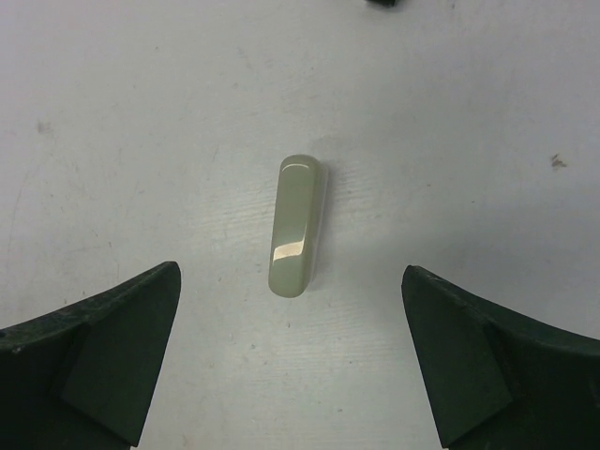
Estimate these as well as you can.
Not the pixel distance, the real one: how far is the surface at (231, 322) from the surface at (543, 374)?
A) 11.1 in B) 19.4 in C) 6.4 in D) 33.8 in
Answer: A
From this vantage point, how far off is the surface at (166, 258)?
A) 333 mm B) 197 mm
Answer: A
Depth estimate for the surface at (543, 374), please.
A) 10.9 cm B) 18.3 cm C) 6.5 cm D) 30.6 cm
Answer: C
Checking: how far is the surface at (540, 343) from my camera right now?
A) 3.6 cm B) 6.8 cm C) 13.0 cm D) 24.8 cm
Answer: B
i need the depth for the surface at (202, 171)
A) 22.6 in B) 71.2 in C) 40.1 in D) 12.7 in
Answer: D
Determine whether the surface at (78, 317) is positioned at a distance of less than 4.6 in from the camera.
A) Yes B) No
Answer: A
